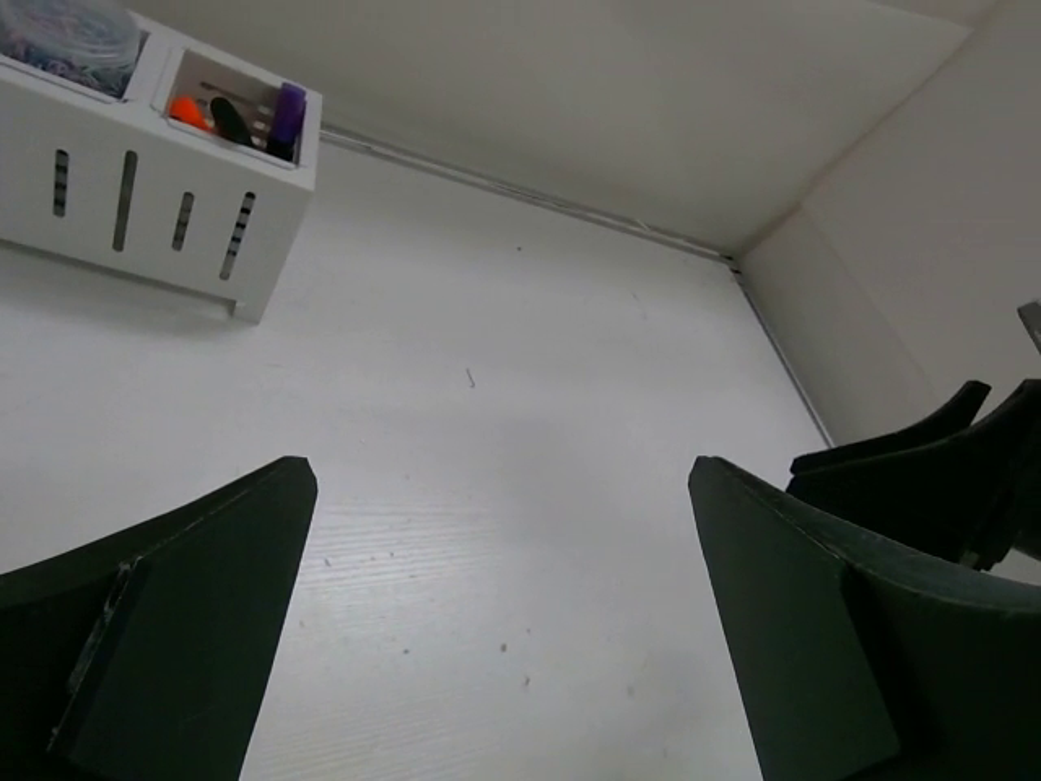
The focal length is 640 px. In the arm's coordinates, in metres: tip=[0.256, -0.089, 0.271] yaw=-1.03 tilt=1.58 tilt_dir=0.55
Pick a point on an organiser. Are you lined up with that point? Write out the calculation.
Organiser: at (147, 187)
Spot straight below the gripper: (244, 714)
Error right in the image ≈ -0.140 m
Error up in the image ≈ 0.239 m
Image right, in the arm's axes = (cos(yaw), sin(yaw)) = (cos(-1.03), sin(-1.03)) = (0.515, -0.857)
Image up, in the arm's axes = (-sin(yaw), cos(yaw)) = (0.857, 0.515)
Move = error right · image right + error up · image up = -0.140 · (0.515, -0.857) + 0.239 · (0.857, 0.515) = (0.133, 0.243) m
Goal = tip + move = (0.256, -0.089) + (0.133, 0.243) = (0.389, 0.154) m
Length of the move = √(0.133² + 0.243²) = 0.277 m
Lined up (within 0.02 m)? 0.277 ≥ 0.02, so no
